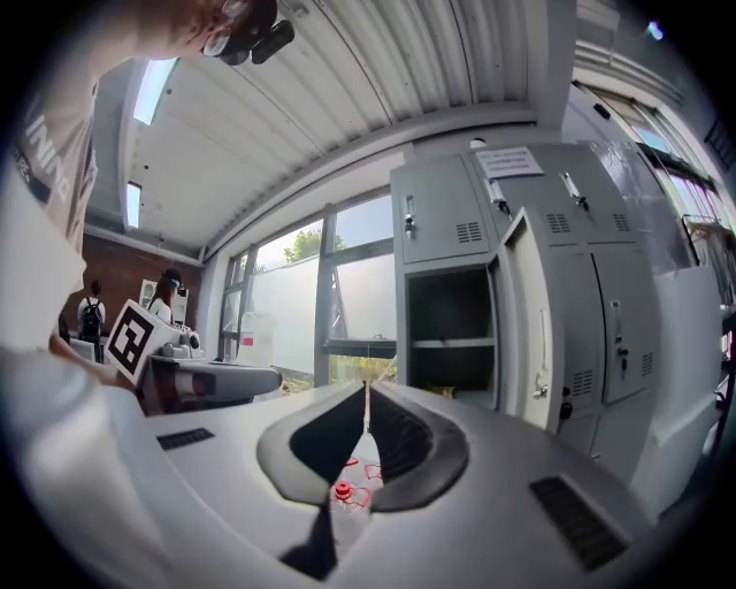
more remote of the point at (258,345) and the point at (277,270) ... The point at (277,270)
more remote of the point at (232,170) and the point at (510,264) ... The point at (232,170)
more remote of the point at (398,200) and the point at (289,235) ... The point at (289,235)
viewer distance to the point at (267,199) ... 1.80 metres
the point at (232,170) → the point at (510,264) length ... 2.55 metres
